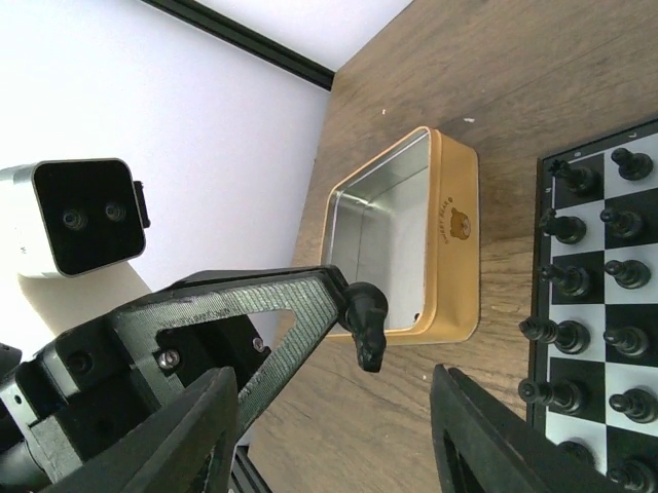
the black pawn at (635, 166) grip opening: 0.014m
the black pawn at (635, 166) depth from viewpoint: 0.218m
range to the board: 0.201m
